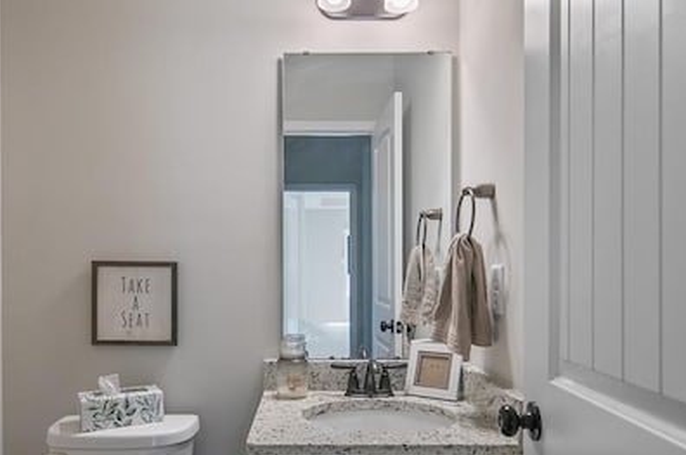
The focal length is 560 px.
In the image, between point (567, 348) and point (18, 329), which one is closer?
point (567, 348)

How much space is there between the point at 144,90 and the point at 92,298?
73cm

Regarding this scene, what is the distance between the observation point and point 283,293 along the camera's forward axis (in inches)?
73.3

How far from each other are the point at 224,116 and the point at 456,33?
0.83m

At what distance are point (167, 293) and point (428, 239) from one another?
892 mm

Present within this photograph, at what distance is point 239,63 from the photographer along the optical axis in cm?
191

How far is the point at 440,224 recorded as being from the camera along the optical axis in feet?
6.11

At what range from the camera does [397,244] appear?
74.2 inches

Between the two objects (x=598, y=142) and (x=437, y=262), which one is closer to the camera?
(x=598, y=142)

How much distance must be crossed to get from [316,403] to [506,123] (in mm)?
958

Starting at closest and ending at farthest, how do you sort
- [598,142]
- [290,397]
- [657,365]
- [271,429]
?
[657,365]
[598,142]
[271,429]
[290,397]

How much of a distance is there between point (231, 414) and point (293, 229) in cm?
66

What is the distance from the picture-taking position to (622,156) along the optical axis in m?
0.72

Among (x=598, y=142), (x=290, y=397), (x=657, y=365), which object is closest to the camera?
(x=657, y=365)

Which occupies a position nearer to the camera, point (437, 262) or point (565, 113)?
point (565, 113)

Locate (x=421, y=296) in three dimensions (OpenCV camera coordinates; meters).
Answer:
(0.24, 0.22, 1.75)

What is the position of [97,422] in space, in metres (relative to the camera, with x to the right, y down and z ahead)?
(-0.73, 0.59, 1.58)

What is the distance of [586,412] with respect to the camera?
2.57 ft

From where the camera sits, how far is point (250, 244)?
1879mm

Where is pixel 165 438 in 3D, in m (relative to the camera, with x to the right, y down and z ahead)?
(-0.53, 0.63, 1.58)

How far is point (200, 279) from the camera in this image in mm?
1859

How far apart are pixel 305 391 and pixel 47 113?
1273 mm

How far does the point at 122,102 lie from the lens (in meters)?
1.88
